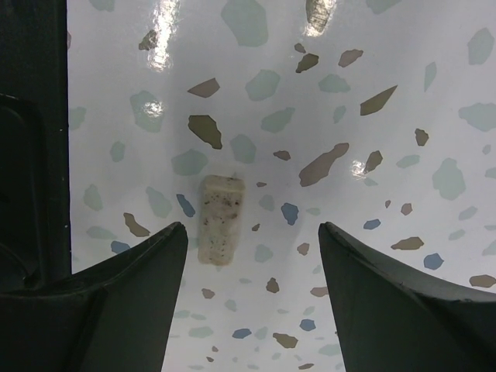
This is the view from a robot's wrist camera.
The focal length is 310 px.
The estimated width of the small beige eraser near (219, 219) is 2.1 cm.
